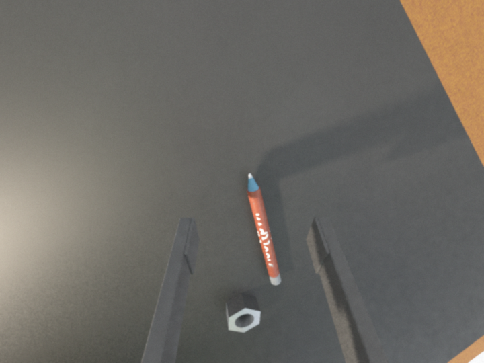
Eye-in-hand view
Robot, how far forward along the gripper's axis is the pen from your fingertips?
The remaining forward travel before the fingers are even with the pen is 0.9 in.
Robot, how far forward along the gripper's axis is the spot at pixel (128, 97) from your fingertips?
The remaining forward travel before the fingers are even with the spot at pixel (128, 97) is 1.9 in.
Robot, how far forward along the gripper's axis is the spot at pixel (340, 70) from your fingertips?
The remaining forward travel before the fingers are even with the spot at pixel (340, 70) is 3.2 in.
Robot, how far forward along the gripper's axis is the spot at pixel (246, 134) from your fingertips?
The remaining forward travel before the fingers are even with the spot at pixel (246, 134) is 2.2 in.
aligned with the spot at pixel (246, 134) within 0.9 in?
no
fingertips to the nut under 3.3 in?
no
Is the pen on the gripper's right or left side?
To reach the pen, the hand has to go right.
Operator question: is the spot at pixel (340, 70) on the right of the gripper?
yes
